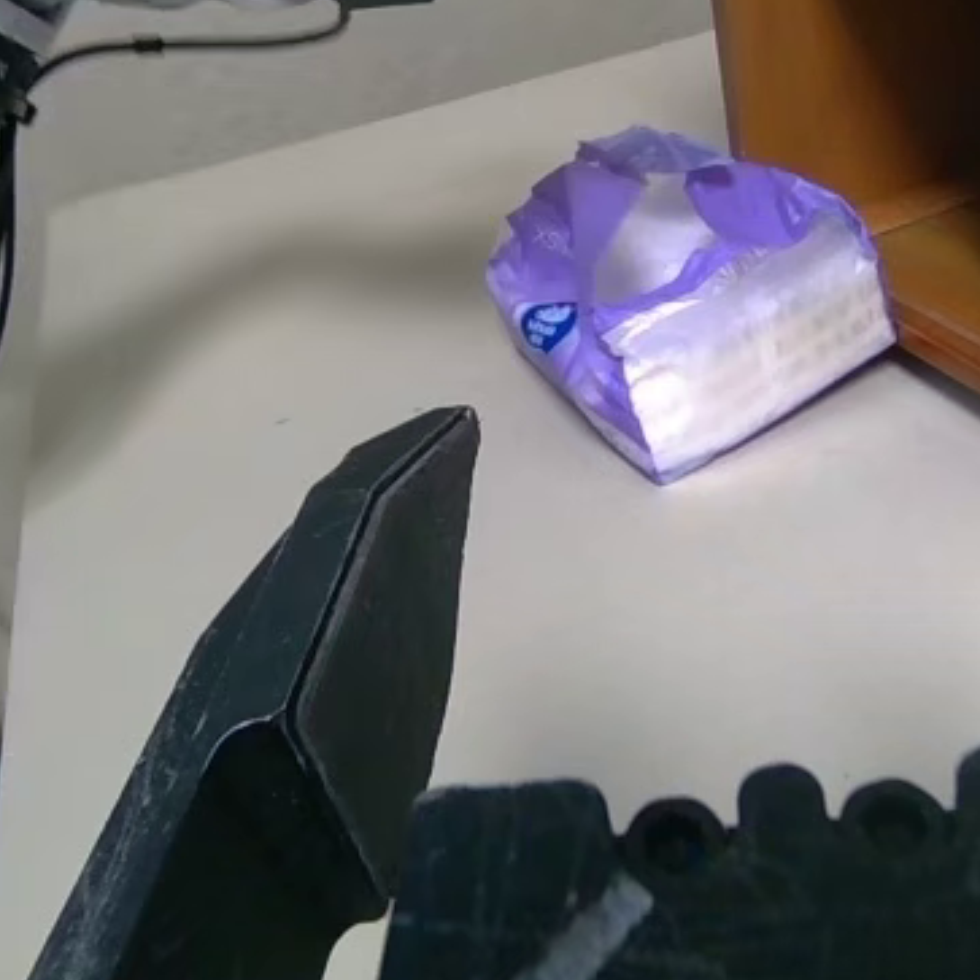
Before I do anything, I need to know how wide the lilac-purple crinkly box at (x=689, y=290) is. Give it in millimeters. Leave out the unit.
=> 94
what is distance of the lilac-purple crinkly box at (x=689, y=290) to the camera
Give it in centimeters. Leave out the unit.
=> 27.9
